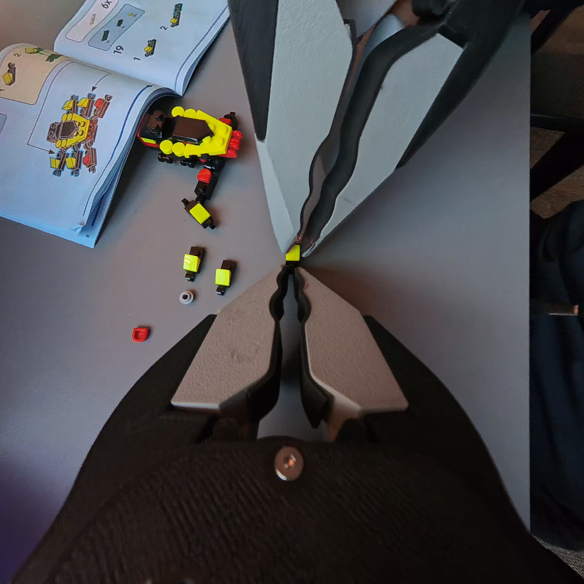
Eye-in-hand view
Along the camera's viewing axis, the point at <368, 428> is 2.4 in out.
Along the camera's viewing axis, the point at <197, 142> is 5.8 in out.
Along the camera's viewing axis, the point at <358, 259> is 6.3 in out.
Along the camera's viewing axis, the point at <36, 398> is 5.2 in out.
Along the camera's viewing axis, the point at <19, 246> is 5.9 in out.
